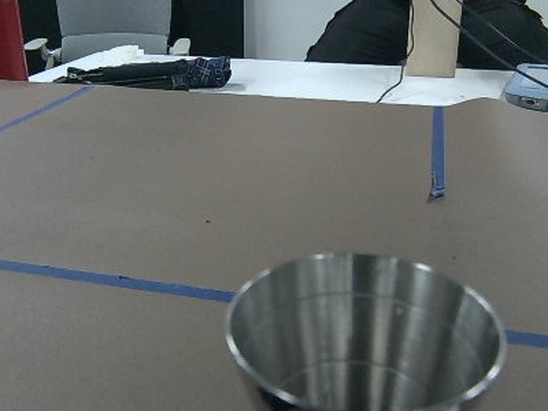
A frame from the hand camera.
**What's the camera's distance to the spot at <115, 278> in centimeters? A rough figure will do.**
35 cm

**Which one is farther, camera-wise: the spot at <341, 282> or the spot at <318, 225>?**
the spot at <318, 225>

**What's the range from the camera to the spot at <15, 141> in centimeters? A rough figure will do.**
57 cm

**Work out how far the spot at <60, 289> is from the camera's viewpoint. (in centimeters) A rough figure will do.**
34 cm

